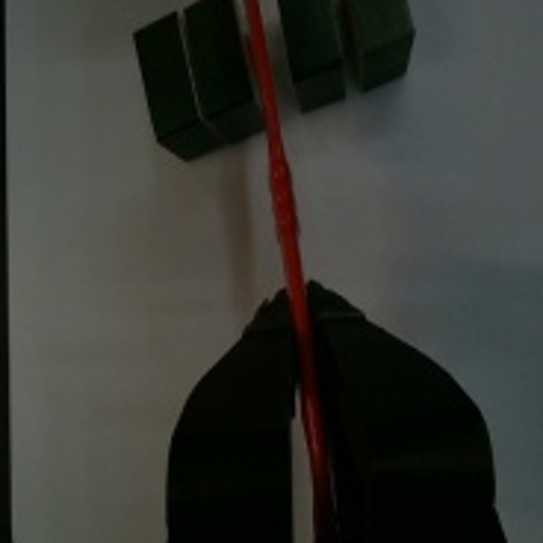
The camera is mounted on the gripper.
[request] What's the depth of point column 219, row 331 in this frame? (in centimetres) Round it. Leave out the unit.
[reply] 22
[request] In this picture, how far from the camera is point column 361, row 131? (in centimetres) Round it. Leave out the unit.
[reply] 21
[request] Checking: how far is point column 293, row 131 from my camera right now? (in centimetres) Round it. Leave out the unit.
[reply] 21
